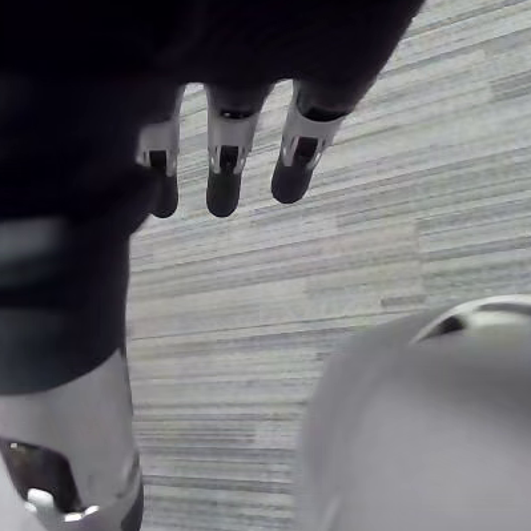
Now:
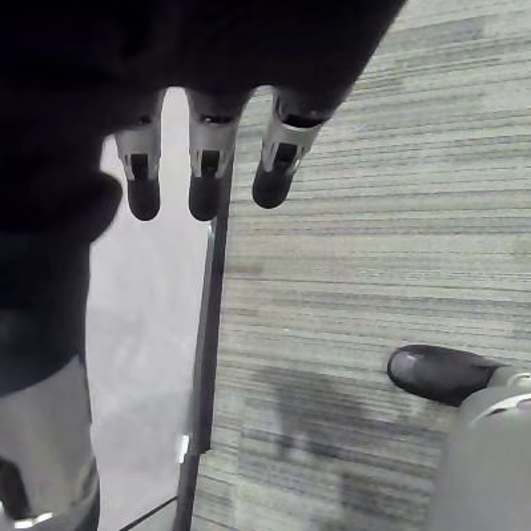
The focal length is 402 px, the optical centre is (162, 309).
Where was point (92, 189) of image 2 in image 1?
on the gripper
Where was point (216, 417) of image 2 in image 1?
hidden
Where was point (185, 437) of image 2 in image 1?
hidden
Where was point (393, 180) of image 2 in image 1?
[218, 246]
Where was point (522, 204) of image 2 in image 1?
[307, 254]
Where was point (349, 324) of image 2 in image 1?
[202, 368]
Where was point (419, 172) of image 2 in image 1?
[236, 238]
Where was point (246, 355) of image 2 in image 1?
hidden
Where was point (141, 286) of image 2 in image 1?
out of view
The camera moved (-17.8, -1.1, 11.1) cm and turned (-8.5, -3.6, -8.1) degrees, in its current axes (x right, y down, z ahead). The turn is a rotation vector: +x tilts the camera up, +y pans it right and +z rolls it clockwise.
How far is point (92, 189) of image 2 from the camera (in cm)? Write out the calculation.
Same point in image 1: it moves with the camera, so can't triangulate
Depth ≈ 6.9 cm
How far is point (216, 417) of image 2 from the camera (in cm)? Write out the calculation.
Same point in image 1: hidden, so can't triangulate
Depth ≈ 71.1 cm
